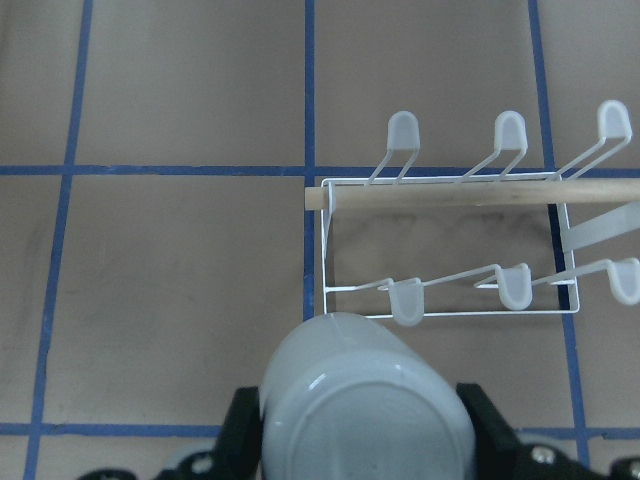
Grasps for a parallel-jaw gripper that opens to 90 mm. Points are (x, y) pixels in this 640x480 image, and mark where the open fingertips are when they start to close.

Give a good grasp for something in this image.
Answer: [[366, 148], [428, 150]]

